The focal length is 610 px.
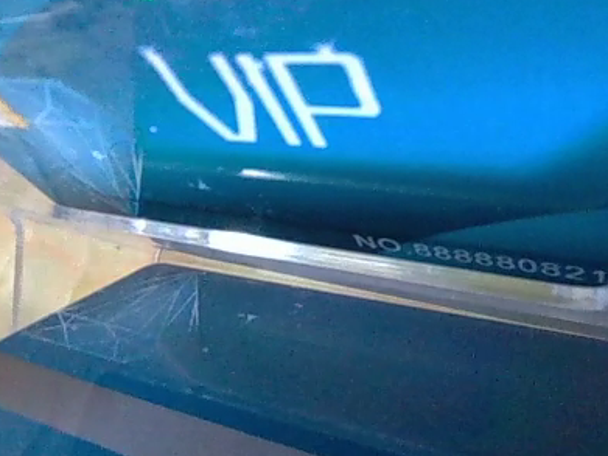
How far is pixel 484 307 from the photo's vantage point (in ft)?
0.316

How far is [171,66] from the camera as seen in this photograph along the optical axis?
0.199 feet

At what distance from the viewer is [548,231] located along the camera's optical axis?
0.213 ft

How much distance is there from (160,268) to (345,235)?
0.177ft

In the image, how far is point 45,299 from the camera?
0.142 metres

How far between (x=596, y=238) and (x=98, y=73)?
0.184 feet

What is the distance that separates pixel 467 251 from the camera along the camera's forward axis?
7.4 cm

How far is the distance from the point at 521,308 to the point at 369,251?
29 millimetres

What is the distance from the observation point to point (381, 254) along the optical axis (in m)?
0.082

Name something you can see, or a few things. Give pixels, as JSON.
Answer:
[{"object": "blue card", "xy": [338, 86]}]

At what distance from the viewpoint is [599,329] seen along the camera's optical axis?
0.087 m

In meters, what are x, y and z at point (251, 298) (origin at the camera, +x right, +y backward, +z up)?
(-0.009, -0.108, -0.012)

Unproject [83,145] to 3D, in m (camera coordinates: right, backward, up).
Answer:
(-0.029, -0.080, 0.011)

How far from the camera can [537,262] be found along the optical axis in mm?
71

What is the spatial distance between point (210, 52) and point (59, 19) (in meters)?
0.016
